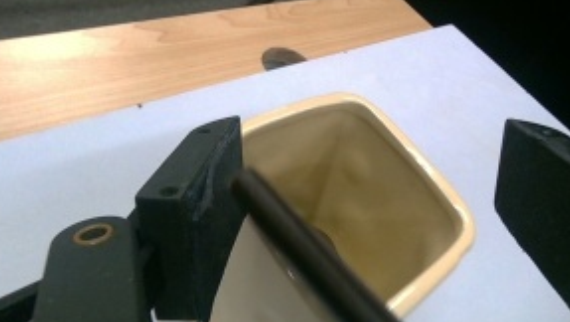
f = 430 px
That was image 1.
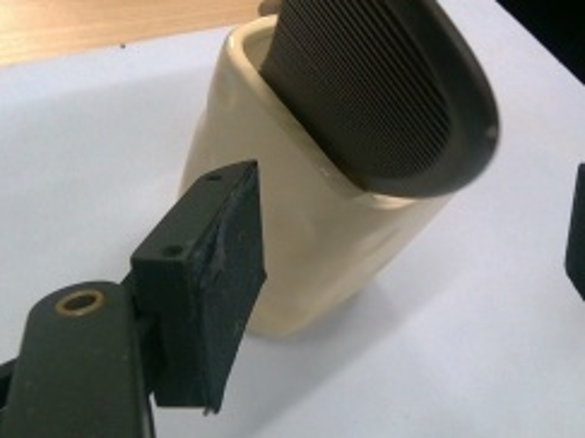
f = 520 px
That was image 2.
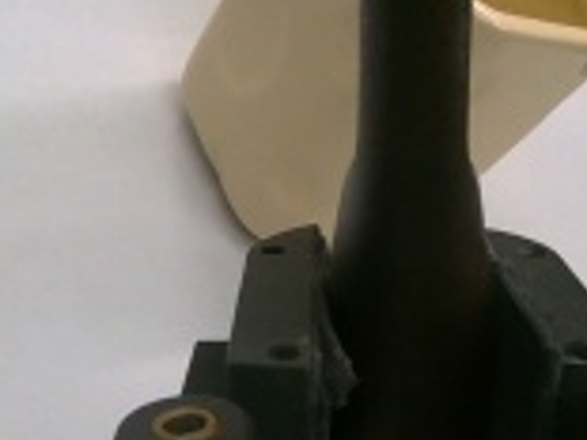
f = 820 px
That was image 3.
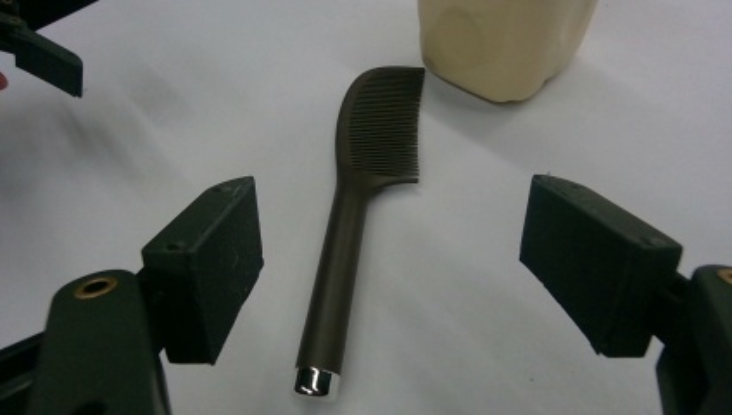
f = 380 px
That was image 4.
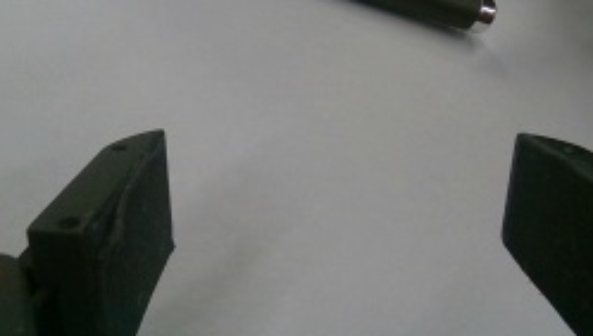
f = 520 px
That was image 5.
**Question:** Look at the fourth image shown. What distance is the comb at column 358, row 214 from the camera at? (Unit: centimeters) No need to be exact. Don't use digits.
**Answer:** nineteen centimetres

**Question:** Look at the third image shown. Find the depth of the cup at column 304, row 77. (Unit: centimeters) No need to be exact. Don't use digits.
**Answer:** twenty-four centimetres

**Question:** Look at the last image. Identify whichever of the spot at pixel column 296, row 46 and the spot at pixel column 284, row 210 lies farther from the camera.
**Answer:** the spot at pixel column 296, row 46

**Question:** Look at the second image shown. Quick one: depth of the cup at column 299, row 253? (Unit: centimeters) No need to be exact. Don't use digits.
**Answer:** eighteen centimetres

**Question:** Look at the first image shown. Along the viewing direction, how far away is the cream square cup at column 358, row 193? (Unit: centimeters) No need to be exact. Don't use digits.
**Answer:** twenty-one centimetres

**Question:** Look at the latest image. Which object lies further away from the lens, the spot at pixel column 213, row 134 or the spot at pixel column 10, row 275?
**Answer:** the spot at pixel column 213, row 134

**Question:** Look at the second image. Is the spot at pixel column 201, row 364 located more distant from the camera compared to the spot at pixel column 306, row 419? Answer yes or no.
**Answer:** no

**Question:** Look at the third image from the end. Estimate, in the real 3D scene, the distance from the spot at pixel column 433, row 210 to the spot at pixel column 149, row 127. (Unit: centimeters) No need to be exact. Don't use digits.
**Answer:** twenty-one centimetres

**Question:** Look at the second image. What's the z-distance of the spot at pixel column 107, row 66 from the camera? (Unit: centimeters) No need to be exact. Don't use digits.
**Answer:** thirty centimetres

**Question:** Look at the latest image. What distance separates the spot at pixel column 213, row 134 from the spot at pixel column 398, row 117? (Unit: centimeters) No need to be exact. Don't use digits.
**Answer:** nine centimetres

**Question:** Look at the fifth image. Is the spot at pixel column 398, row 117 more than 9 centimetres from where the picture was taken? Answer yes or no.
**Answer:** yes

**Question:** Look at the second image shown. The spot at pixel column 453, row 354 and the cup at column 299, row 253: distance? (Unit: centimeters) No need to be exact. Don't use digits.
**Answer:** thirteen centimetres

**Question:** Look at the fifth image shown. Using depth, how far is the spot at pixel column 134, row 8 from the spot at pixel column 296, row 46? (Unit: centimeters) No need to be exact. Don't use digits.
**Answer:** seven centimetres

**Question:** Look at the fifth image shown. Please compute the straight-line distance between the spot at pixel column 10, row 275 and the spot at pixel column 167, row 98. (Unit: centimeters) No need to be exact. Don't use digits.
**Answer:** twelve centimetres

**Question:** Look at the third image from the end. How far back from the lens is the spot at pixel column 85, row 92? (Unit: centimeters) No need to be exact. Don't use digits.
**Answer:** twenty-eight centimetres

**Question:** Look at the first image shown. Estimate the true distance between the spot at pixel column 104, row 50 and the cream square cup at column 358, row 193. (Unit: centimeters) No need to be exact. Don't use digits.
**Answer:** twenty-four centimetres

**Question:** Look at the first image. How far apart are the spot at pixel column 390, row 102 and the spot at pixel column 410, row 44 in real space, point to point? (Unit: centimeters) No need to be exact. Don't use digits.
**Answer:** eleven centimetres

